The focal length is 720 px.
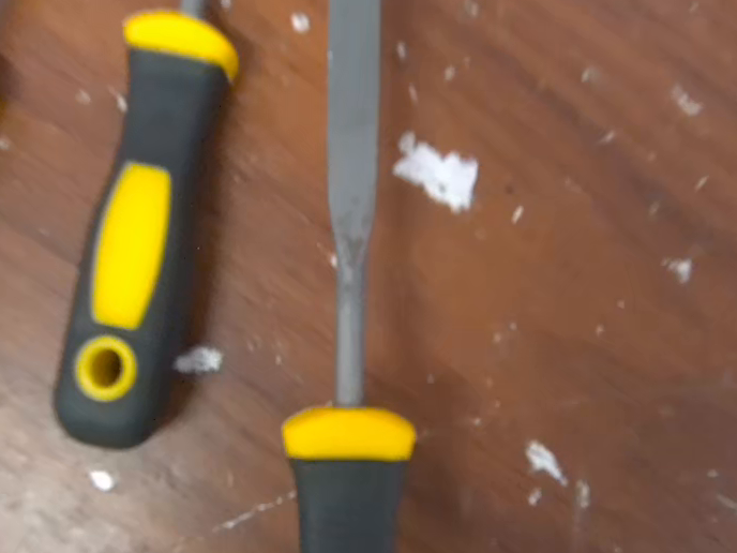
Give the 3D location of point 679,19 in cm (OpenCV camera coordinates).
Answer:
(5.5, -4.3, 13.6)

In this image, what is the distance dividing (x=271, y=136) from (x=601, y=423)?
2.83 inches

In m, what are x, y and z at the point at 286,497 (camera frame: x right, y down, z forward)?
(-0.014, 0.034, 0.117)

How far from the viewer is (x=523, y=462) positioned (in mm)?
124

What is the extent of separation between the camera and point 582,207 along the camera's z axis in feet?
0.43

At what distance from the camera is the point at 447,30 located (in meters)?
0.13

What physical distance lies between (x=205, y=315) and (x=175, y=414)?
0.052ft

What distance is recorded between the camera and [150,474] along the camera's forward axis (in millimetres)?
115

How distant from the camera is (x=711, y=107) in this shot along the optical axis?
0.443 feet

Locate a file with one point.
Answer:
(348, 523)

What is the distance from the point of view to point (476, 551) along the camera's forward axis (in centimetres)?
12.1

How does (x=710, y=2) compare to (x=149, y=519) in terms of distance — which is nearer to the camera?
(x=149, y=519)

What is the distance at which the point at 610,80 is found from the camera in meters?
0.13

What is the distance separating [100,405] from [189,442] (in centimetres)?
1.7

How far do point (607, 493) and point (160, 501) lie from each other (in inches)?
2.92

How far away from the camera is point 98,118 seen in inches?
4.74
